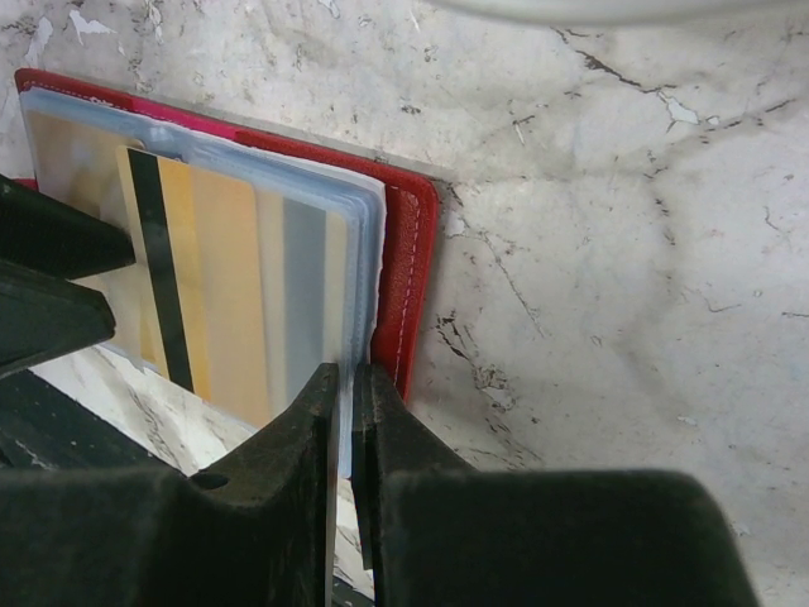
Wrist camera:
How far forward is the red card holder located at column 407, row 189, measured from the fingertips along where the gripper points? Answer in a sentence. The fingertips would draw even with the red card holder after a forward move of 20 millimetres.
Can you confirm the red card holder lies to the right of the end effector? Yes
